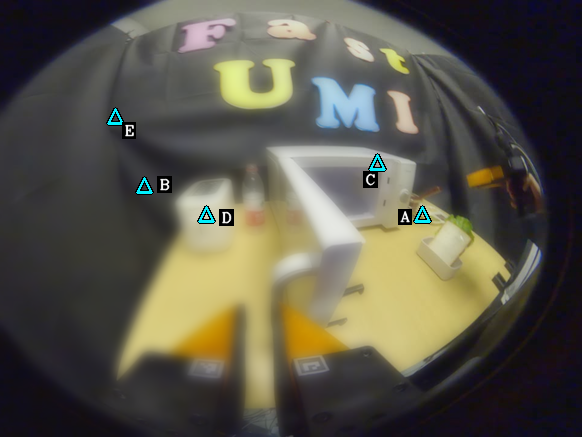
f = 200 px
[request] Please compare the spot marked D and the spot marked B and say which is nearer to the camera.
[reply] spot marked D
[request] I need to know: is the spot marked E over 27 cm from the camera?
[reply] yep
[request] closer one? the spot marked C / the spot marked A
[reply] spot marked C
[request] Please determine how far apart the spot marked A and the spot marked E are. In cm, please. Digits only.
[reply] 147.1
